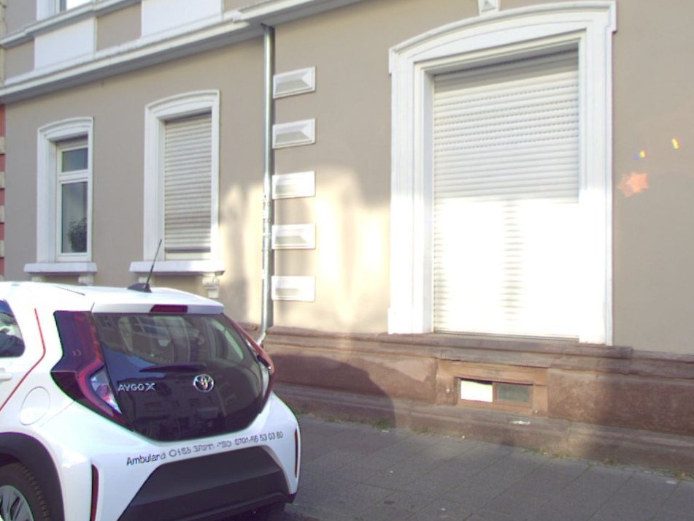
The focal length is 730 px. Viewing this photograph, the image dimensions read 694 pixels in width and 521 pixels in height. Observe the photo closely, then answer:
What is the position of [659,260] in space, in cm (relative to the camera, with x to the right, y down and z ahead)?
(234, 0, 580)

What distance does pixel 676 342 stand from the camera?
5694 millimetres

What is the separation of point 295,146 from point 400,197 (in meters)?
1.39

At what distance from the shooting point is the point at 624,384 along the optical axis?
5.79m

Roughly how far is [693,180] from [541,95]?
58.7 inches

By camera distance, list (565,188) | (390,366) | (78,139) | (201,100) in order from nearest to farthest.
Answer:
(565,188), (390,366), (201,100), (78,139)

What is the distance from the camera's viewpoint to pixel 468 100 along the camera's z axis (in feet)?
22.6

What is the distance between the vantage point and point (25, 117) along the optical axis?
10.7 m

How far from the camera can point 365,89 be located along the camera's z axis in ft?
23.6

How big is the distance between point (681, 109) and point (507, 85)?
1.52 meters

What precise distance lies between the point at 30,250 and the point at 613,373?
27.4 feet

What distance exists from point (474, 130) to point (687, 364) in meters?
2.64

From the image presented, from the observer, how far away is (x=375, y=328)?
23.2 feet

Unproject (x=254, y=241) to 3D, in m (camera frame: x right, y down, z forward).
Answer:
(-1.07, -0.21, 8.19)

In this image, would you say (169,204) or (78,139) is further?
(78,139)

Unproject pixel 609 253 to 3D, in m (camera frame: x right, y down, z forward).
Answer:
(2.05, -0.05, 6.01)

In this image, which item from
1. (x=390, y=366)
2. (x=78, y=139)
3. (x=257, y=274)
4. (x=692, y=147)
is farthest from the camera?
(x=78, y=139)

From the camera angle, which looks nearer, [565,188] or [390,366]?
[565,188]

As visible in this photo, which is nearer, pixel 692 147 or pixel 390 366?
pixel 692 147

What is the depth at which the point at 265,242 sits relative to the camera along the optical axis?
805 centimetres

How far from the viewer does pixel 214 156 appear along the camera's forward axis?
856 centimetres

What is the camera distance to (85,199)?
36.2 ft

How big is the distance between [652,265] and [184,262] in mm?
5059
